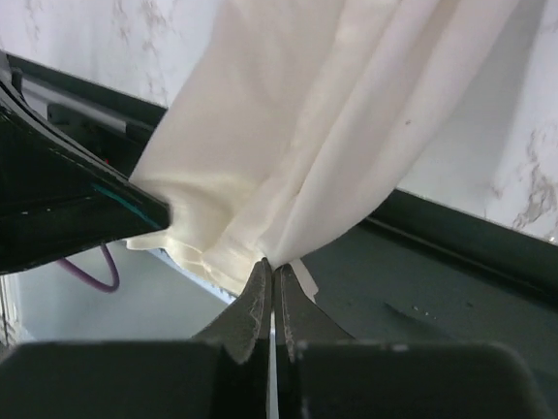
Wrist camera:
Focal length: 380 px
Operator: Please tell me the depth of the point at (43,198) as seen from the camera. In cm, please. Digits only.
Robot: 15.9
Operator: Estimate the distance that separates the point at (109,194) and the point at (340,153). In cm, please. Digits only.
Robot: 10.6
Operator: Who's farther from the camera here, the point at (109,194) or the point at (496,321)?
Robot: point at (496,321)
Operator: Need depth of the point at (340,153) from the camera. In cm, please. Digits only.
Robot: 16.2
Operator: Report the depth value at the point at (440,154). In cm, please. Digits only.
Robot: 22.6
